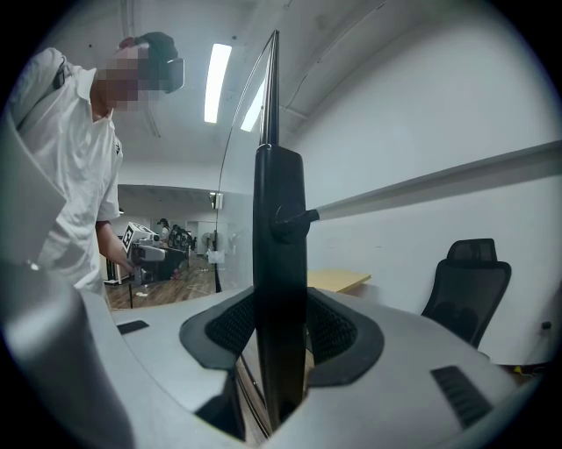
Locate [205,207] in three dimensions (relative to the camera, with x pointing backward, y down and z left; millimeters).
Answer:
(-4241, -526, 2714)

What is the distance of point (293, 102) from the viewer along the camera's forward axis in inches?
64.11

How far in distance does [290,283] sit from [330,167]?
1749 millimetres

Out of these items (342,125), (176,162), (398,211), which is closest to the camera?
(398,211)

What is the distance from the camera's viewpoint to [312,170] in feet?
6.217

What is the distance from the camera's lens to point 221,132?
7.975ft

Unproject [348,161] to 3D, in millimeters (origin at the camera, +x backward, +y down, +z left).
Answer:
(-1312, -674, -727)

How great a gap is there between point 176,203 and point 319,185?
181.15 inches

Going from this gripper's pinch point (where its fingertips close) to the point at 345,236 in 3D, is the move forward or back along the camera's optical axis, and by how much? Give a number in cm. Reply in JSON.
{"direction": "forward", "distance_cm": 135.0}

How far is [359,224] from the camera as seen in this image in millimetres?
1295

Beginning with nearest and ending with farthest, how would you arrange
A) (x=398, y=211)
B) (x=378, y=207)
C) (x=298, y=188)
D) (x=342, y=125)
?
(x=298, y=188) → (x=398, y=211) → (x=378, y=207) → (x=342, y=125)

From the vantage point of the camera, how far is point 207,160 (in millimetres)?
2788

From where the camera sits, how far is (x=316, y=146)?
1779 mm

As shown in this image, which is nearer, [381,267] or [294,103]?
[381,267]

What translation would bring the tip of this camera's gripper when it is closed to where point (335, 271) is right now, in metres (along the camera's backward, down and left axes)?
(-1.228, 0.479, -0.573)

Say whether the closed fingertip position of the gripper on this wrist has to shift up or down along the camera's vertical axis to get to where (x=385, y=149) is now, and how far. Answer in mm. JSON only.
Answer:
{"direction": "up", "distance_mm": 706}

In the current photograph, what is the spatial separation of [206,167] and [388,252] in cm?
364.3

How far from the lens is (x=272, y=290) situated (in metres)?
0.085

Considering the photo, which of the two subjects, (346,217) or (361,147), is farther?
(346,217)

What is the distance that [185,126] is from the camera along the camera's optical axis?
6.764 ft

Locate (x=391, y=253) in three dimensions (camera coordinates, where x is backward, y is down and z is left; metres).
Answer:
(-0.975, 0.274, -0.967)

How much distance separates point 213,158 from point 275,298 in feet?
11.887

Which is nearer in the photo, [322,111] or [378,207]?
[378,207]

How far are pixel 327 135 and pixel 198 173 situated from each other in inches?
110.57

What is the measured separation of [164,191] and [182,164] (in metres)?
2.026

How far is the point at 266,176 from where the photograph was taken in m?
0.093

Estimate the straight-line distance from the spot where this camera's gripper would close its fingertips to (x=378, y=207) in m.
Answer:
1.378
